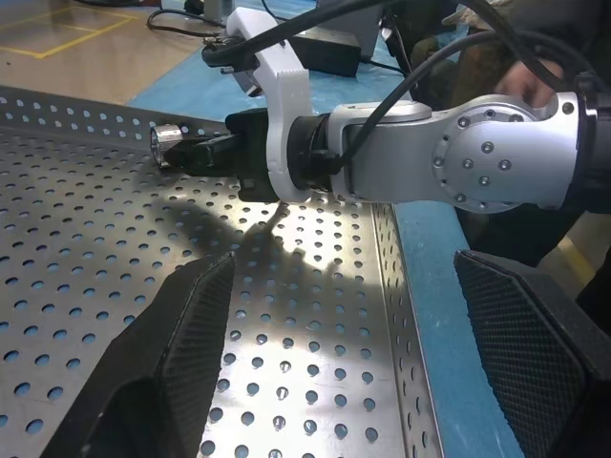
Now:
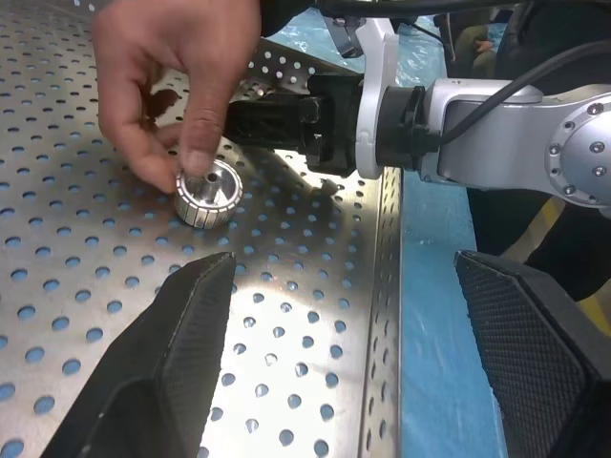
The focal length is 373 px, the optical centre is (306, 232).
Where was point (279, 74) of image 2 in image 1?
hidden
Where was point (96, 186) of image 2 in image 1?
[67, 352]
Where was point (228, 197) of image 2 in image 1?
hidden
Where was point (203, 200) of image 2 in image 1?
hidden
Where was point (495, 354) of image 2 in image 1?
on the gripper
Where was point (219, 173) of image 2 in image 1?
hidden
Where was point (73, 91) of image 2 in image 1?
[28, 227]
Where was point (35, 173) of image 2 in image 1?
out of view
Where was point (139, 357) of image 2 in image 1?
on the gripper
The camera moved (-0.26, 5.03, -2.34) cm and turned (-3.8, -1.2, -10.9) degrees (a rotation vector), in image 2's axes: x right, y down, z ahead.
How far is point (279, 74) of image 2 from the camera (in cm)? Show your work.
Match in image 1: hidden, so can't triangulate
Depth ≈ 35.5 cm
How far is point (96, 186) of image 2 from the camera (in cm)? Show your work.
Match in image 1: (67, 352)
Lens distortion: small
Without the rotation = (67, 352) rotated by (3.8, 1.2, 10.9) degrees = (66, 279)
Disparity in y = 279 − 186 = 93 px
Pixels from centre = 279 − 232 = 47 px
Depth = (focal length × move down − pixels from centre × move ahead) / disparity = (373 × 5.03 − 47 × (-2.34)) / 93 = (1876.19 − (-109.98)) / 93 = 1986.17 / 93 = 21.4 cm
